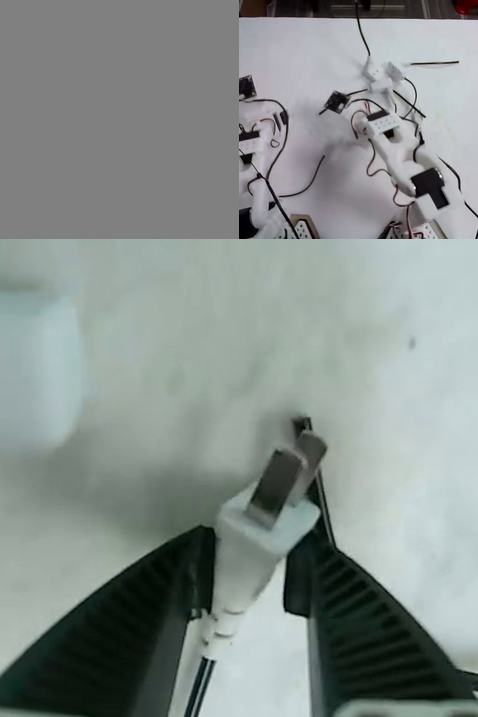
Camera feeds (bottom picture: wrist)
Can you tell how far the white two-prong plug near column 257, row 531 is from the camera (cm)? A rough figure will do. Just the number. 12
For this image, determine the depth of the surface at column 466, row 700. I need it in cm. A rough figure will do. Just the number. 8
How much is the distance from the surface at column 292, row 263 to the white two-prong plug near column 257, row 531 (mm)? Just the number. 56
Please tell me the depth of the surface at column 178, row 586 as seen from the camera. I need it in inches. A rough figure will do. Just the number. 4
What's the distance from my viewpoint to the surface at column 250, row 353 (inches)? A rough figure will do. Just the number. 5
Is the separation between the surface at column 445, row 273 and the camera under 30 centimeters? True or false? true
